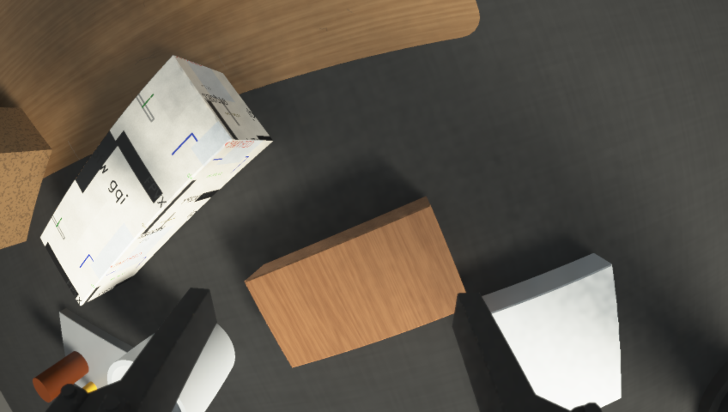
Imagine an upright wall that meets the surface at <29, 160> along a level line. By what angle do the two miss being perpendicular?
around 90 deg
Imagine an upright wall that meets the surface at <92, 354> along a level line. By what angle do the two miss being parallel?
around 90 deg
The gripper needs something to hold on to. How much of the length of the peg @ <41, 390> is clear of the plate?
around 6 cm
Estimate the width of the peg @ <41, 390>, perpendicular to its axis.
around 3 cm
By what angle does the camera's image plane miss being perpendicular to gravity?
around 11 deg
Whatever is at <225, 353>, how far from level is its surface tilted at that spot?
around 86 deg
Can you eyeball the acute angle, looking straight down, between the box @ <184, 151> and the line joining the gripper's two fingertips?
around 38 deg
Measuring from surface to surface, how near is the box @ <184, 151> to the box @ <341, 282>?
around 6 cm
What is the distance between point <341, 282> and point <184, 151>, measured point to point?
around 11 cm
